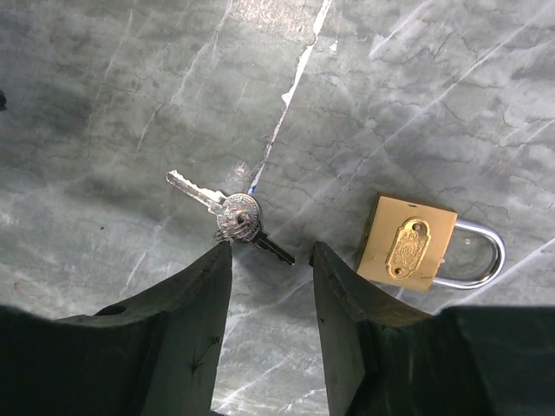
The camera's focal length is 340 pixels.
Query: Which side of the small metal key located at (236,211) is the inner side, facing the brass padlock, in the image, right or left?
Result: right
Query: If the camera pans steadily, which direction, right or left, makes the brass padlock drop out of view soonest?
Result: left
